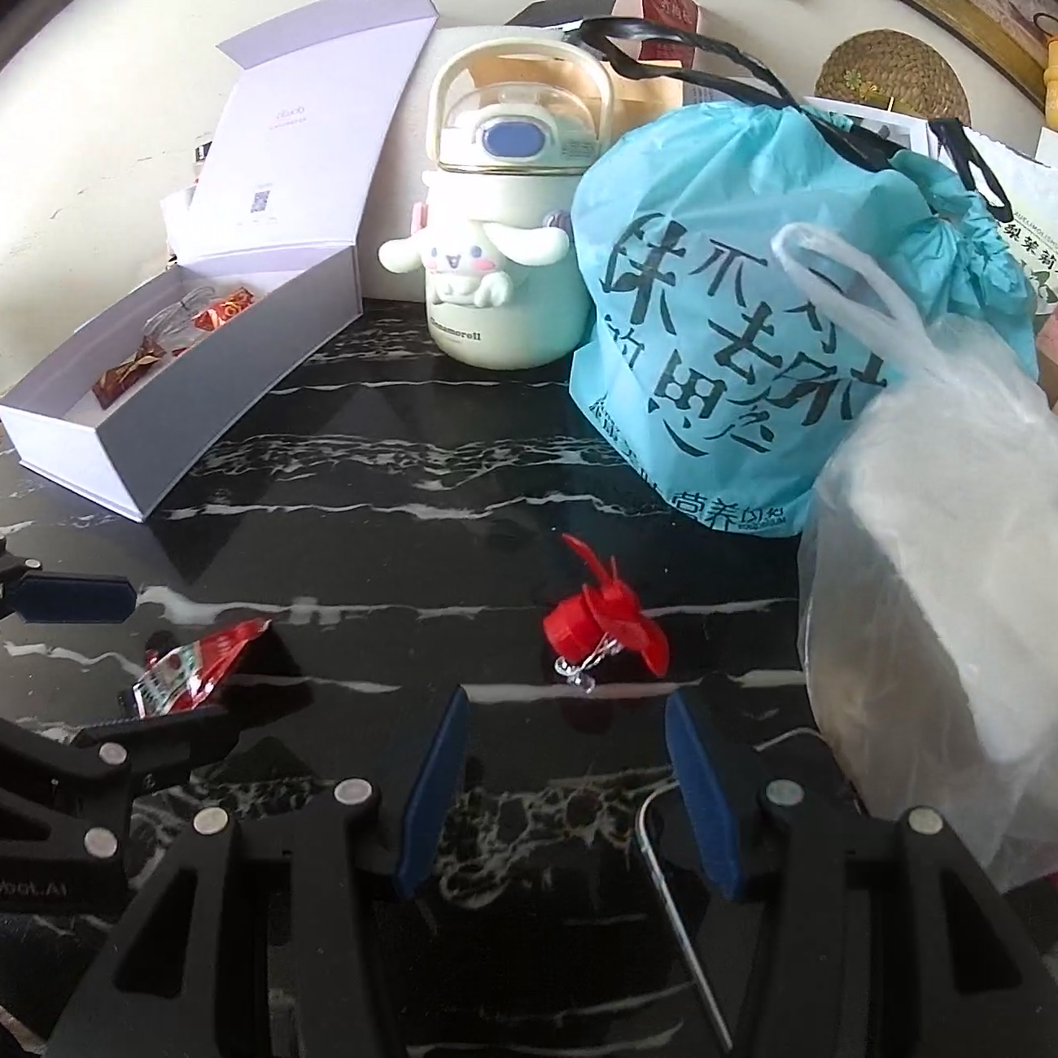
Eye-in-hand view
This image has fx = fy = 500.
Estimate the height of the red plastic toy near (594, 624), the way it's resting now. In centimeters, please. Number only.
2.8
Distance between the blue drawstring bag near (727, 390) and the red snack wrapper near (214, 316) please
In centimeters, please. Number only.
35.4
